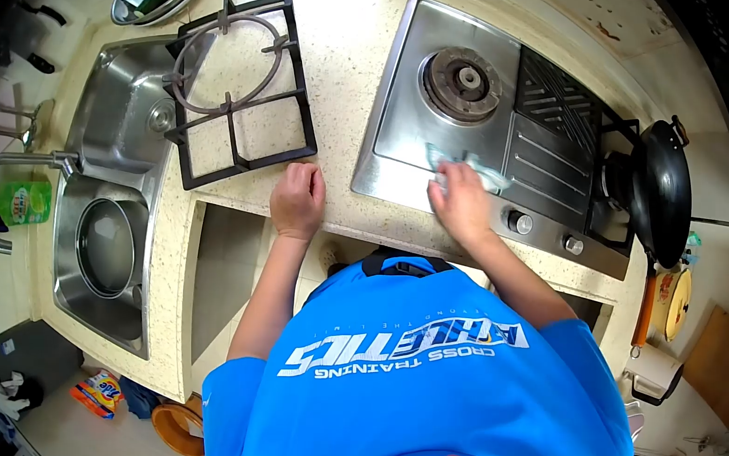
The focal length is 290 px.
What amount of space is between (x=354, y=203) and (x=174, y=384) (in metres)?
0.533

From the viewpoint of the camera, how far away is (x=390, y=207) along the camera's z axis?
0.476 meters

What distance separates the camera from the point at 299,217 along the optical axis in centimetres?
40.7

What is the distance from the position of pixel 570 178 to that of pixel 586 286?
276mm

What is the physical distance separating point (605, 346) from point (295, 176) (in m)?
0.946

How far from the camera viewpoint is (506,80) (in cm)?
48.4

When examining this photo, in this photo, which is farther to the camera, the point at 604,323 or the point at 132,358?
the point at 604,323

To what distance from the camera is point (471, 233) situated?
40.0 cm

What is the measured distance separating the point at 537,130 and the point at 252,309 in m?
0.607

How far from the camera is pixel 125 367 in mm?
433

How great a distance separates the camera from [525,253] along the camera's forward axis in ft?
1.669

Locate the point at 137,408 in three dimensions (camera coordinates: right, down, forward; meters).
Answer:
(-1.386, 1.022, 1.040)

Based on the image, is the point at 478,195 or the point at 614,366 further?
the point at 614,366

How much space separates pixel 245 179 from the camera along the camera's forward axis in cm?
44.8

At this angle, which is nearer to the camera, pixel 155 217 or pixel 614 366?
pixel 155 217

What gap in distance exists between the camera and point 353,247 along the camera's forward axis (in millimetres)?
1252

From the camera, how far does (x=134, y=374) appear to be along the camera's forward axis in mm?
432

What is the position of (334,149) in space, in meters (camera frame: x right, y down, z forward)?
(-0.050, -0.129, 0.458)

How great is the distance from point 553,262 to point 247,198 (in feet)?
2.017

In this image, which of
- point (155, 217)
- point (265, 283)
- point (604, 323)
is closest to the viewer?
point (265, 283)

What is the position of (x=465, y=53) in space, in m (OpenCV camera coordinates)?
(0.175, -0.318, 0.422)

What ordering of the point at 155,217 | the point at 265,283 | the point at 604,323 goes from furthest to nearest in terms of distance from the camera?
the point at 604,323, the point at 155,217, the point at 265,283

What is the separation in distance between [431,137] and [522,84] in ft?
0.814
